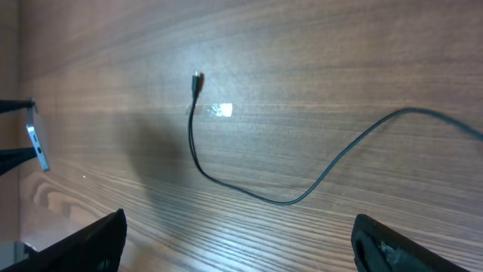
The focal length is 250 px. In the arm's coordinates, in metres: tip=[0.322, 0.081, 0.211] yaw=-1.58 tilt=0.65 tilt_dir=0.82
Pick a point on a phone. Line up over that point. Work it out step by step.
Phone: at (35, 131)
Going straight down, the gripper lands at: (330, 165)
Gap right in the image ~ -0.335 m
Gap up in the image ~ 0.038 m
Image right, in the arm's axes = (cos(yaw), sin(yaw)) = (cos(-1.58), sin(-1.58)) = (-0.009, -1.000)
Image up, in the arm's axes = (-sin(yaw), cos(yaw)) = (1.000, -0.009)
Move = gap right * image right + gap up * image up = -0.335 * (-0.009, -1.000) + 0.038 * (1.000, -0.009) = (0.041, 0.335) m
New position = tip + move = (0.322, 0.081) + (0.041, 0.335) = (0.363, 0.416) m
Length of the move = sqrt(0.041**2 + 0.335**2) = 0.337 m
Lined up already (within 0.02 m)? 0.337 >= 0.02, so no
